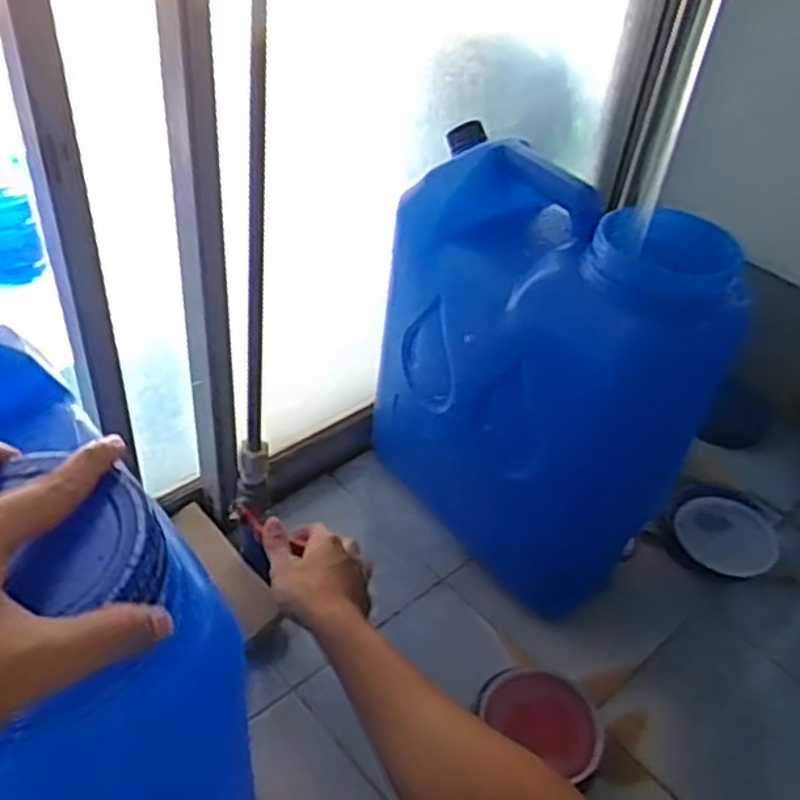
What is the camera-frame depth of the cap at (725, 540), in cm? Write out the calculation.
Edge pixels: (673, 535), (778, 535)
Physical size across the view ≈ 13.3 cm
Apparent size = 778 - 673 = 105 px
Focal length ≈ 810 px
Depth = focal length · physical size / apparent size = 810 · 13.3 / 105 = 102.6 cm
